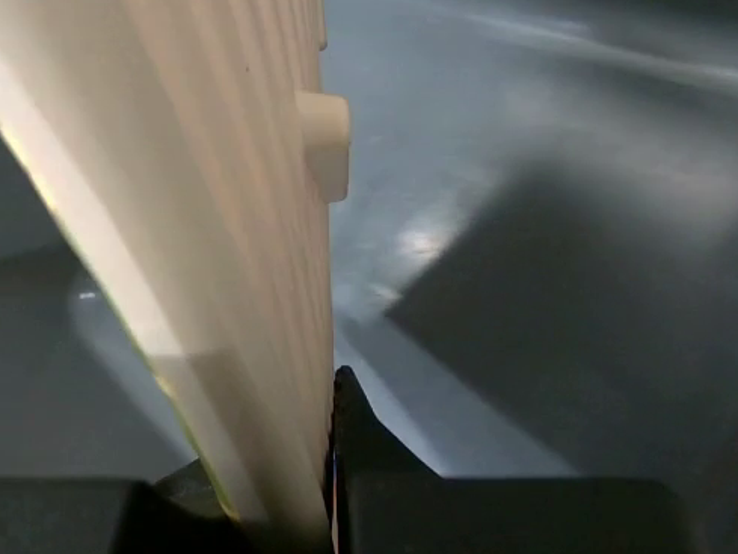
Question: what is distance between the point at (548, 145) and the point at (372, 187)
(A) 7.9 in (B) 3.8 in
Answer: B

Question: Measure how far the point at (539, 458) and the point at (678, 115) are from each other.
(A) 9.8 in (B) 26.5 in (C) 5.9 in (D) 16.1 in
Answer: C

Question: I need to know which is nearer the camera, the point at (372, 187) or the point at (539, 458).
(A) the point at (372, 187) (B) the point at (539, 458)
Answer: B

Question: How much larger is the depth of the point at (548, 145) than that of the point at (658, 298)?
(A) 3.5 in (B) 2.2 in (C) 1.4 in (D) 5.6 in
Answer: C

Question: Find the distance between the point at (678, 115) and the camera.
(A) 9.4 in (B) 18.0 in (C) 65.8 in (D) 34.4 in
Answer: A

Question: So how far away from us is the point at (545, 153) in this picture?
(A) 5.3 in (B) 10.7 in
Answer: B

